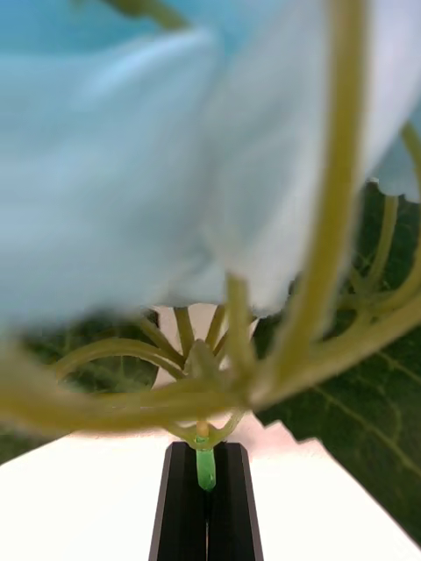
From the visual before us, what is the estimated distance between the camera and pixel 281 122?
0.293 ft

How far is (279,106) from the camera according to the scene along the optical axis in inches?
3.46

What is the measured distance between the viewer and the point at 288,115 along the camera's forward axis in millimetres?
88

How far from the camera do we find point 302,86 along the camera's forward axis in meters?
0.086

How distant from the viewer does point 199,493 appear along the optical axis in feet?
0.351

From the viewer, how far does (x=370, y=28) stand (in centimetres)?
8.2
